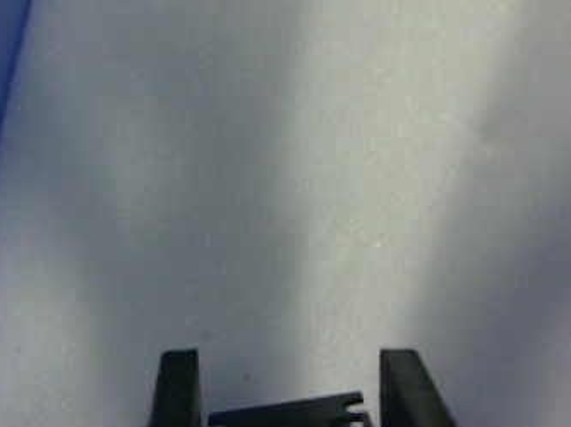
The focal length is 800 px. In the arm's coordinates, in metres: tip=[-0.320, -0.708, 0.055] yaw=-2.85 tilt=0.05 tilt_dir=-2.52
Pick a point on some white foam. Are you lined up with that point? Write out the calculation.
White foam: pixel (395, 59)
Where the gripper would land: (289, 398)
Error right in the picture ≈ 0.026 m
Error up in the picture ≈ 0.067 m
Picture right, in the arm's axes = (cos(yaw), sin(yaw)) = (cos(-2.85), sin(-2.85)) = (-0.958, -0.287)
Picture up, in the arm's axes = (-sin(yaw), cos(yaw)) = (0.287, -0.958)
Move = error right × picture right + error up × picture up = 0.026 × (-0.958, -0.287) + 0.067 × (0.287, -0.958) = (-0.006, -0.072) m
New position = tip + move = (-0.320, -0.708) + (-0.006, -0.072) = (-0.326, -0.780) m
Distance to move = √((-0.006)² + (-0.072)²) = 0.072 m
Lined up (within 0.02 m)? 0.072 ≥ 0.02, so no
